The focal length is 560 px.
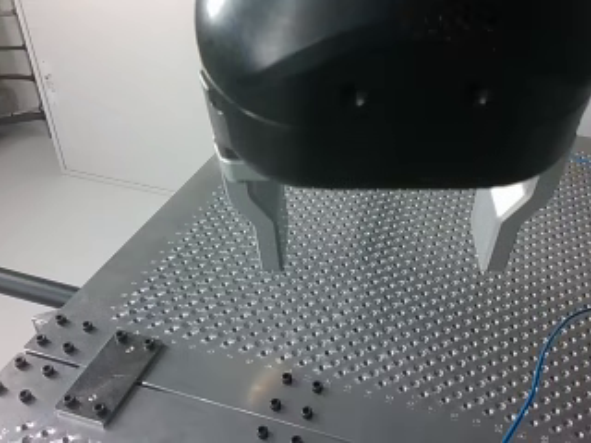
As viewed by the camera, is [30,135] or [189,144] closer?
[189,144]

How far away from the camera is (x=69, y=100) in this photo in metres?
1.938

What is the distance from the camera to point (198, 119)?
1799mm

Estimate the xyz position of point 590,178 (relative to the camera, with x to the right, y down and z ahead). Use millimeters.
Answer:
(460, -68, 850)

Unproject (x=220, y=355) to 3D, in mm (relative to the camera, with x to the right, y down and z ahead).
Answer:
(-73, 131, 552)

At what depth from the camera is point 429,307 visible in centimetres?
61.0

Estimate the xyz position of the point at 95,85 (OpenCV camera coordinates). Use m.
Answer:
(-0.636, -0.432, 1.867)

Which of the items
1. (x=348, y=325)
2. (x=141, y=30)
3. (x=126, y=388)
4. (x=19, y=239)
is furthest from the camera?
(x=19, y=239)

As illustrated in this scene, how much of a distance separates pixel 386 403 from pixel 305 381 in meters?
0.079

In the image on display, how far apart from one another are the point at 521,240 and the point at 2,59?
7.004 ft

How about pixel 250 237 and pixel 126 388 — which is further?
pixel 250 237

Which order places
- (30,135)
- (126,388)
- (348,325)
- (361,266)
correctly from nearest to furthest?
(126,388), (348,325), (361,266), (30,135)

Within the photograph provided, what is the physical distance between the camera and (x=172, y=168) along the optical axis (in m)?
1.950

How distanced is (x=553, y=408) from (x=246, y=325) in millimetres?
308

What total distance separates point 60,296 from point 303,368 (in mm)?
306

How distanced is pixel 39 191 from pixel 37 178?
0.092 m

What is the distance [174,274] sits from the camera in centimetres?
65.3

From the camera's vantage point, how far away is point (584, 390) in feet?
1.699

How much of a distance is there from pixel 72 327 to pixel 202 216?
0.224 m

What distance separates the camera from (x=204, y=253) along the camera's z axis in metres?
0.683

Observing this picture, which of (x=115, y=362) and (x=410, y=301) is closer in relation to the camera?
(x=115, y=362)

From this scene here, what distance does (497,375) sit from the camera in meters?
0.532

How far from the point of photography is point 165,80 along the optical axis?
176.3cm
